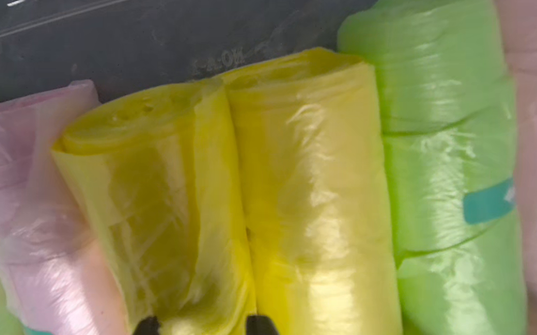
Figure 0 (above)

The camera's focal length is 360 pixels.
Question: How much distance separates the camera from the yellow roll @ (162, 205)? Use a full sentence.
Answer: Relative to the camera, the yellow roll @ (162, 205) sits at a depth of 9.4 cm.

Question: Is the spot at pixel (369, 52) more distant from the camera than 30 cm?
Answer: No.

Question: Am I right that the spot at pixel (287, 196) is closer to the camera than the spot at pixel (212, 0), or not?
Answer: Yes.

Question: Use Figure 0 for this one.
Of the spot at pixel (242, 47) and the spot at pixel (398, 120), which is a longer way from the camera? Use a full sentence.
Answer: From the camera's viewpoint, the farther of the spot at pixel (242, 47) and the spot at pixel (398, 120) is the spot at pixel (242, 47).

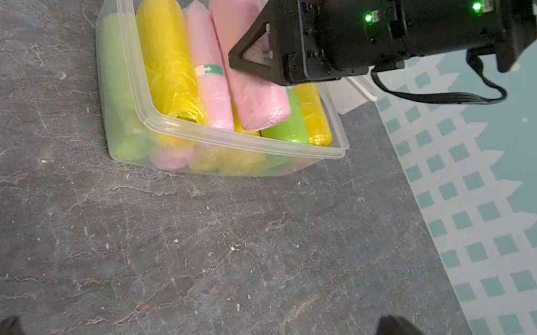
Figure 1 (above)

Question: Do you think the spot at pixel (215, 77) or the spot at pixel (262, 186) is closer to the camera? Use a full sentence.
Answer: Depth-wise, of the spot at pixel (215, 77) and the spot at pixel (262, 186), the nearer is the spot at pixel (215, 77).

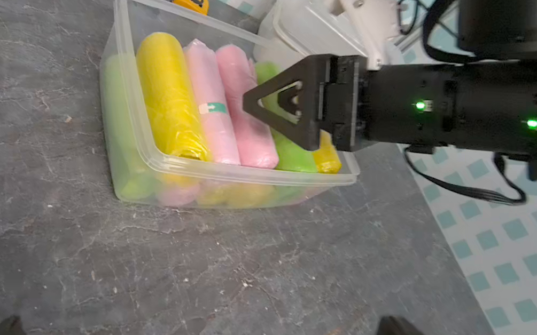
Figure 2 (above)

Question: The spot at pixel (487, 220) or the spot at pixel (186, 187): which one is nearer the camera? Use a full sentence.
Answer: Of the two, the spot at pixel (487, 220) and the spot at pixel (186, 187), the one nearest the camera is the spot at pixel (186, 187).

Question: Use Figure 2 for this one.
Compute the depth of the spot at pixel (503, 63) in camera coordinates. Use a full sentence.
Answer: The z-distance from the camera to the spot at pixel (503, 63) is 25.1 cm.

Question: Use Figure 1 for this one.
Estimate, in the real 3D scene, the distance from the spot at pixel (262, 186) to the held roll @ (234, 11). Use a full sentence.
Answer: From the spot at pixel (262, 186) to the held roll @ (234, 11) it is 20.8 cm.

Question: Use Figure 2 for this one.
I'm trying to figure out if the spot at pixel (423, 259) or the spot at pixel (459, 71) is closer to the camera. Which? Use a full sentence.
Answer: The nearer to the camera, of the spot at pixel (423, 259) and the spot at pixel (459, 71), is the spot at pixel (459, 71).

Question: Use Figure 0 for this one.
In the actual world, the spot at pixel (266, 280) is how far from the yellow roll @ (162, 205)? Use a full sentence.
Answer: The distance separating the spot at pixel (266, 280) and the yellow roll @ (162, 205) is roughly 4.9 cm.

